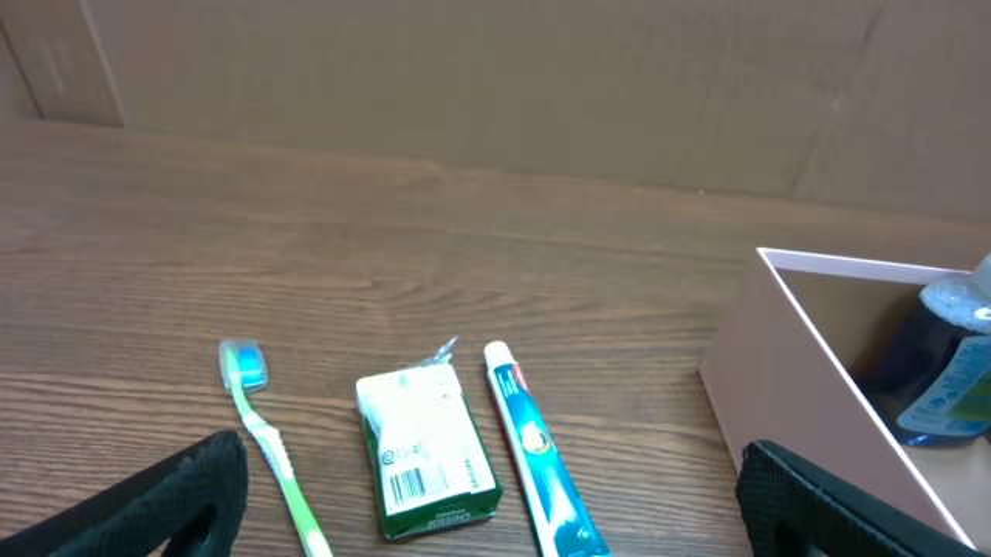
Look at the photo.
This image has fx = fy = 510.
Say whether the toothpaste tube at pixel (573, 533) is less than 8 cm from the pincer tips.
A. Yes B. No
B.
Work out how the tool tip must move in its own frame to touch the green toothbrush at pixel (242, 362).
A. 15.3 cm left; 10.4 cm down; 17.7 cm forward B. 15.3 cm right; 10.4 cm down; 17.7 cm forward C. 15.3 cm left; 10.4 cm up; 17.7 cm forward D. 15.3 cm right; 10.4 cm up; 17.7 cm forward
A.
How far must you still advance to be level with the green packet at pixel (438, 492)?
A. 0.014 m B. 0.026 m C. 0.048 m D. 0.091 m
D.
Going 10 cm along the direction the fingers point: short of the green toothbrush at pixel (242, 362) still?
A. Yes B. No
A.
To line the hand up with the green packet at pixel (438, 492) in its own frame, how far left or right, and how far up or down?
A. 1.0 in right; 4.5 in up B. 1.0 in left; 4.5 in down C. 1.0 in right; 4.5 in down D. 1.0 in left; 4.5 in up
B.
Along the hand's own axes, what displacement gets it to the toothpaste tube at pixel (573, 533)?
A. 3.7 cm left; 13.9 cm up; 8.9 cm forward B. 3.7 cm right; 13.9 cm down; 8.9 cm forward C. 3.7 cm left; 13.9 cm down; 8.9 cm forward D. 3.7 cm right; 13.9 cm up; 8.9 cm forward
B.
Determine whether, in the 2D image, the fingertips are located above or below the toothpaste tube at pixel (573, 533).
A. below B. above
B.
